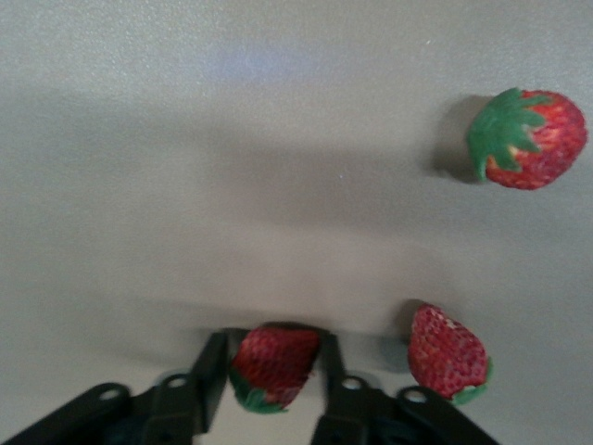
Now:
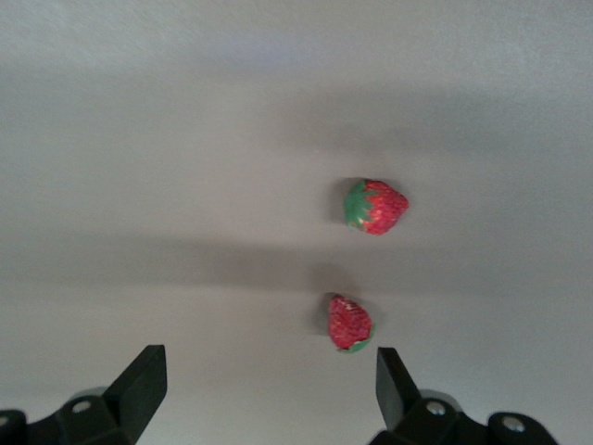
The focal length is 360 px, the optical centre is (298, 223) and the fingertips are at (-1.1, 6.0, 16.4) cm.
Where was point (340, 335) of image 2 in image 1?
[439, 371]
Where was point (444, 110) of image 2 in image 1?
out of view
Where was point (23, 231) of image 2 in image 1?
out of view
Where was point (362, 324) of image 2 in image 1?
[477, 356]
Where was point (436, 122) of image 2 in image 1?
out of view
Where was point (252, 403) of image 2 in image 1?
out of view
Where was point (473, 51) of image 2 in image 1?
out of view
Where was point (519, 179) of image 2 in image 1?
out of view
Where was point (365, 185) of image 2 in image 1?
[522, 91]
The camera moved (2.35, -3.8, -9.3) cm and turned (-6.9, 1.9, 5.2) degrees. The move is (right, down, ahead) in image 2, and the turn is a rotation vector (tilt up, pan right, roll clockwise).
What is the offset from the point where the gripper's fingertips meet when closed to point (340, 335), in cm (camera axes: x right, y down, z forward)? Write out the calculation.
Same point in image 1: (439, 371)
Lens distortion: small
With the camera's turn undone = (439, 371) rotated by (6.9, -1.9, -5.2) degrees = (431, 309)
Parallax in x = 431 - 340 = 91 px
Pixels from centre = 431 - 298 = 133 px
Depth = (focal length * move right - pixels from centre * move ahead) / parallax = (360 * 2.35 - 133 * (-9.3)) / 91 = (846 - (-1236.9)) / 91 = 2082.9 / 91 = 22.9 cm
Right of the camera = (x - centre x) * depth / focal length = (340 - 298) * 22.9 / 360 = 2.7 cm
Down from the camera = (y - centre y) * depth / focal length = (335 - 223) * 22.9 / 360 = 7.1 cm
From the fingertips = (right, down, depth) - fingertips = (2.7, 7.1, 22.9) - (-1.1, 6.0, 16.4) = (3.8, 1.1, 6.5) cm
Would closing now pinch that exact spot? no
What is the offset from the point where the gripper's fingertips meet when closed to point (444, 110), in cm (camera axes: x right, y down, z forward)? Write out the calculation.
Same point in image 1: out of view, so can't triangulate
Estimated depth ~ 19.7 cm
Right of the camera = (x - centre x) * depth / focal length = (444 - 298) * 19.7 / 360 = 8.0 cm
Down from the camera = (y - centre y) * depth / focal length = (110 - 223) * 19.7 / 360 = -6.2 cm
From the fingertips = (right, down, depth) - fingertips = (8.0, -6.2, 19.7) - (-1.1, 6.0, 16.4) = (9.1, -12.2, 3.3) cm
Would closing now pinch that exact spot? no
